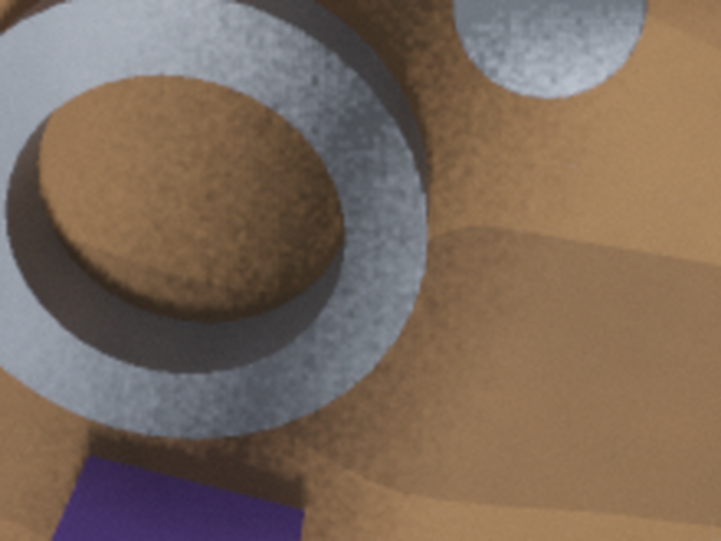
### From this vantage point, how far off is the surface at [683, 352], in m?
0.317 m

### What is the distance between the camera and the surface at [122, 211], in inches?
12.1 in

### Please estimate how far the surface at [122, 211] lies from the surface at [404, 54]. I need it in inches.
3.2 in

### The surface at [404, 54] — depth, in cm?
28.3 cm

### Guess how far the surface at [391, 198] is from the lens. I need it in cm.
27.5 cm

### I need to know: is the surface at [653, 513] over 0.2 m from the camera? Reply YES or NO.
YES

